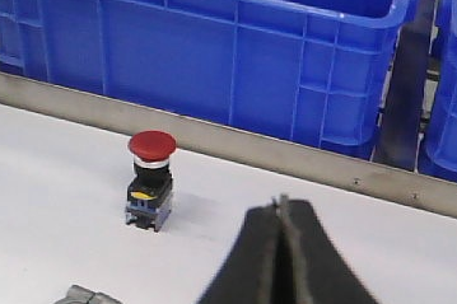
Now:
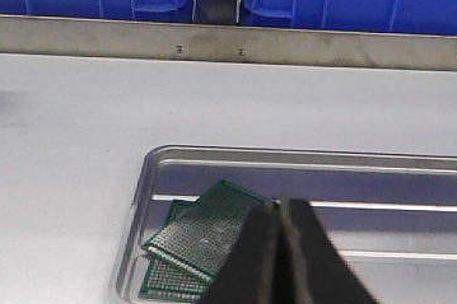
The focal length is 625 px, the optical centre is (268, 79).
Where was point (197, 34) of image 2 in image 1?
[376, 173]
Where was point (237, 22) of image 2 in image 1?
[416, 166]
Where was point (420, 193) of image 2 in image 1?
out of view
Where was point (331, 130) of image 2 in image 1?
out of view
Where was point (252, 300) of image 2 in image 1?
on the gripper
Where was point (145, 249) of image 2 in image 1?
out of view
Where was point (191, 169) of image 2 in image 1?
out of view
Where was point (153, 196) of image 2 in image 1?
out of view
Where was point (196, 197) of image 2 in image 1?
out of view
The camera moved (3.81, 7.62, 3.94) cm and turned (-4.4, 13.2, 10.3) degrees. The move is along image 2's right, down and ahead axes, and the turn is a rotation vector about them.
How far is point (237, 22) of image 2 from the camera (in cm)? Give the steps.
Same point in image 1: (416, 166)
Lens distortion: small
Without the rotation = (416, 166) rotated by (4.4, -13.2, -10.3) degrees = (278, 102)
Disparity in y = 102 - 22 = 80 px
Pixels from centre = 102 - 79 = 23 px
Depth = (focal length * move down - pixels from centre * move ahead) / disparity = (625 * 7.62 - 23 * 3.94) / 80 = (4762.5 - 90.62) / 80 = 4671.88 / 80 = 58.4 cm
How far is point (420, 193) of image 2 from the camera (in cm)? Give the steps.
Same point in image 1: out of view, so can't triangulate
Depth by eye ~ 42.1 cm
